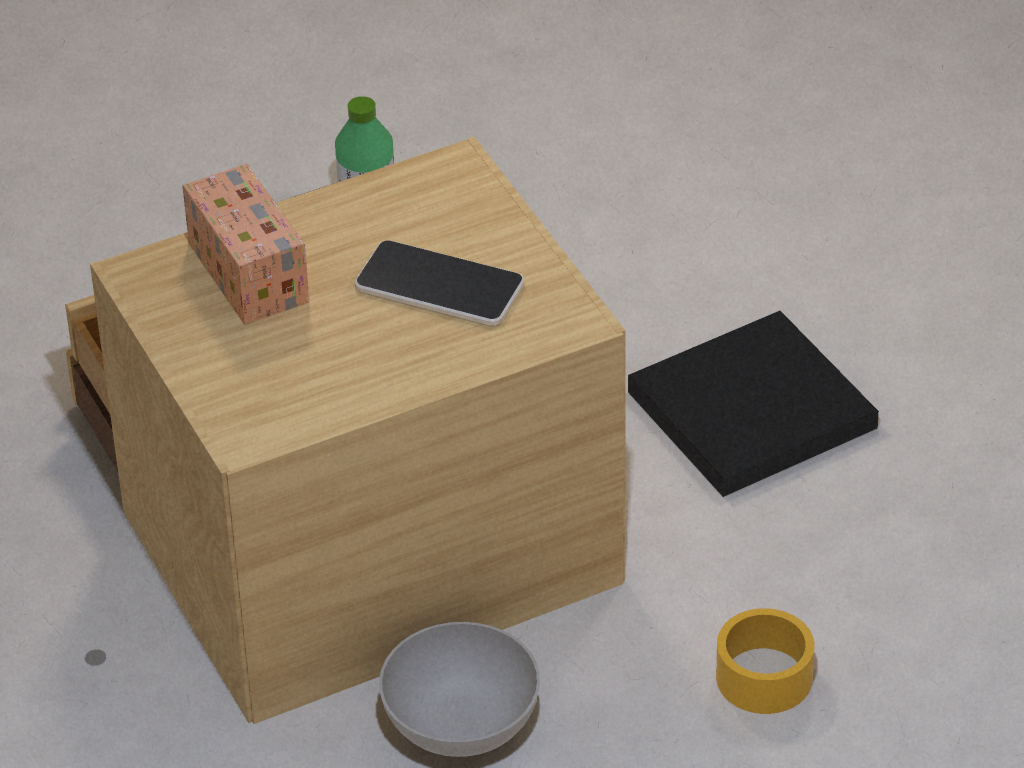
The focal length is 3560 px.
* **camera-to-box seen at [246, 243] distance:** 3.29 metres
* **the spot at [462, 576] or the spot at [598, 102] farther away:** The spot at [598, 102]
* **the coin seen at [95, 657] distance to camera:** 3.46 metres
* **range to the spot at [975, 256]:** 3.87 metres
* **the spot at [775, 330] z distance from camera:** 3.75 metres
